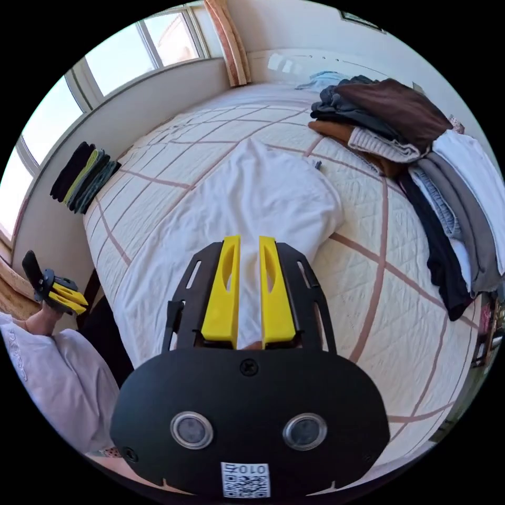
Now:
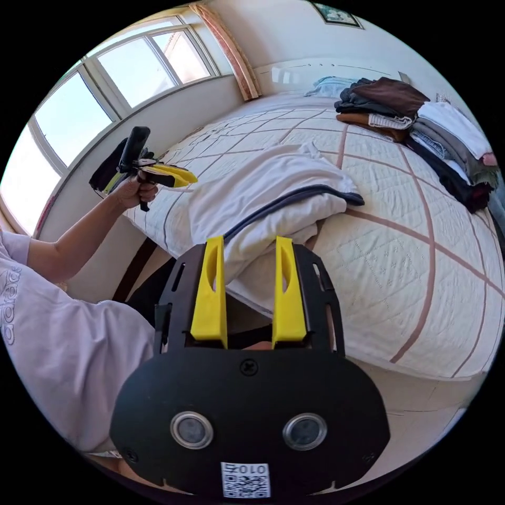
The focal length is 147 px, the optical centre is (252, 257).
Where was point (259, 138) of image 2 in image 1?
[198, 157]
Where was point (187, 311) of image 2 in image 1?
on the gripper
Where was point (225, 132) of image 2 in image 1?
[180, 135]
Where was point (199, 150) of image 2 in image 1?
[147, 159]
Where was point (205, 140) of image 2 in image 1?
[160, 143]
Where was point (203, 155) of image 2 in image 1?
[143, 173]
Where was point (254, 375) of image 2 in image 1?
on the gripper
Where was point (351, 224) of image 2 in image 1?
hidden
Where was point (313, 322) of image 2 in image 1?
on the gripper
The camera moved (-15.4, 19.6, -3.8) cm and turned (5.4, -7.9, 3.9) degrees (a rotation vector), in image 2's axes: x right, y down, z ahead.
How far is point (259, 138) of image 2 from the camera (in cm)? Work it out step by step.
Same point in image 1: (198, 157)
Lens distortion: too large to triangulate
Depth ~ 44.8 cm
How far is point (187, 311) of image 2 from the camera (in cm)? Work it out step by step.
Same point in image 1: it moves with the camera, so can't triangulate
Depth ~ 6.8 cm
